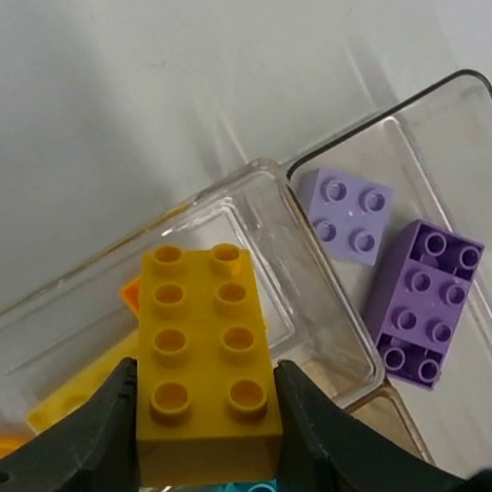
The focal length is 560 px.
Moving your eyes upward from the bottom of the picture, which do you hit first: the purple block at [348, 206] or the yellow brick at [208, 411]?
=> The yellow brick
When the purple block at [348, 206] is pulled away from the yellow brick at [208, 411], which side of the purple block at [348, 206] goes last, right or left?
=> Left
If the purple block at [348, 206] is ranked as more distant from the camera than the yellow brick at [208, 411], is that ranking wrong or correct?
=> Correct
If the robot clears objects from right to left in the image, which does it pick first, the yellow brick at [208, 411] or the purple block at [348, 206]?
=> The purple block
Starting at the camera, which would the arm touch after the shorter straight move, the purple block at [348, 206] or the yellow brick at [208, 411]?
=> The yellow brick
